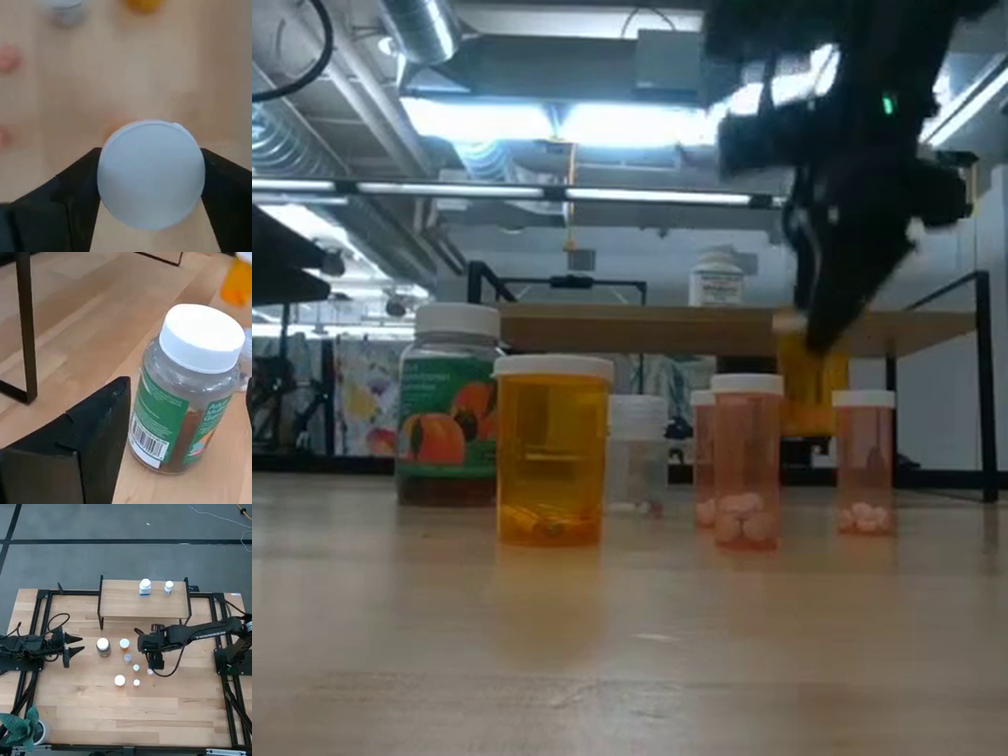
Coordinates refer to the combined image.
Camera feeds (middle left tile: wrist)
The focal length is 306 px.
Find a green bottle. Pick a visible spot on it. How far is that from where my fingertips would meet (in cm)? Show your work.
Where the fingertips would meet: at (188, 395), depth ≈ 11.0 cm
Green bottle: at (185, 391), depth ≈ 17.9 cm
Ahead = object depth − fingertip depth = 17.9 − 11.0 = 6.9 cm
Right of the fingertips ≈ 0.5 cm
Down from the fingertips ≈ 1.0 cm
Distance = √(ahead² + right² + down²) = √(6.9² + 0.5² + 1.0²) = 7.0 cm
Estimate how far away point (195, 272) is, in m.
0.540
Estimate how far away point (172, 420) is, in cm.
19.0
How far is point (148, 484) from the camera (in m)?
0.214
